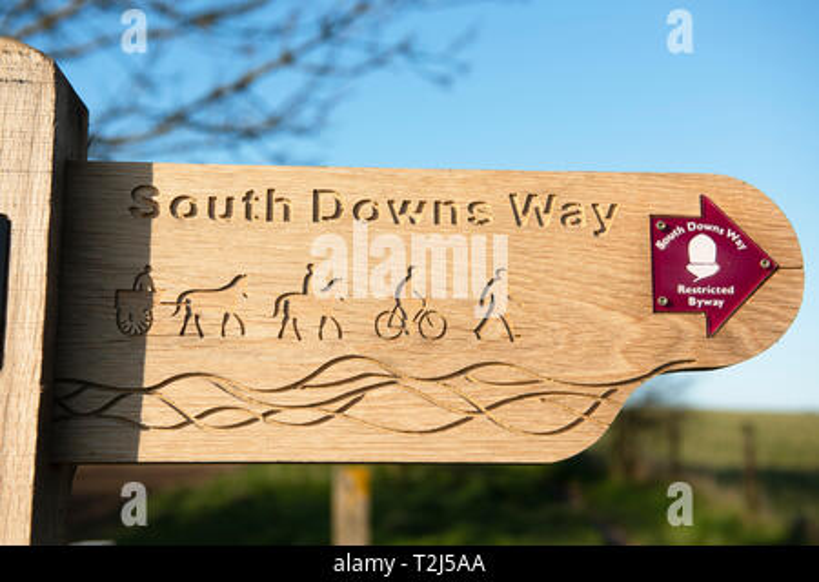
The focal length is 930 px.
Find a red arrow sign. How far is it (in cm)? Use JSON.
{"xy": [705, 264], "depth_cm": 68.7}
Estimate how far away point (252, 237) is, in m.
0.67
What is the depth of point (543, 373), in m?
0.67
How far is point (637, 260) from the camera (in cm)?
68.5
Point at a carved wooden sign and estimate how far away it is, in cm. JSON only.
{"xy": [397, 310], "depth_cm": 66.5}
